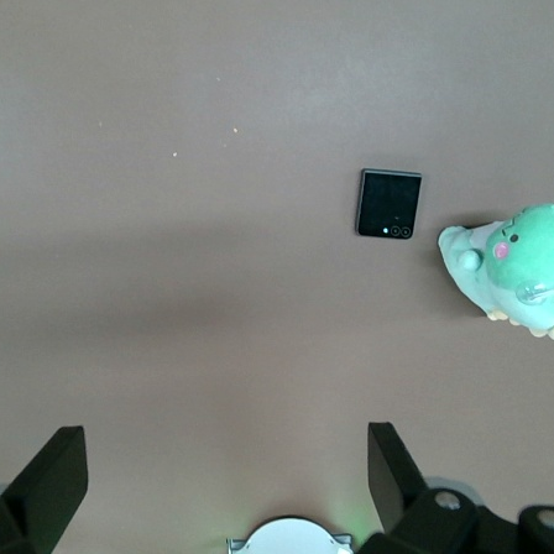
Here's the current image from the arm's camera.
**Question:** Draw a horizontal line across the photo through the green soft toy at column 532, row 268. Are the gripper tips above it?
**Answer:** No.

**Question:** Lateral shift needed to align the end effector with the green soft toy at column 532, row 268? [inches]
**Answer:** 10.7 in right.

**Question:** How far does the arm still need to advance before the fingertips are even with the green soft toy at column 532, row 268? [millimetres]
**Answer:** 285 mm or so.

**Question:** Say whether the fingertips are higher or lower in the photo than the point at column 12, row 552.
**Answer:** The fingertips are higher in the photo.

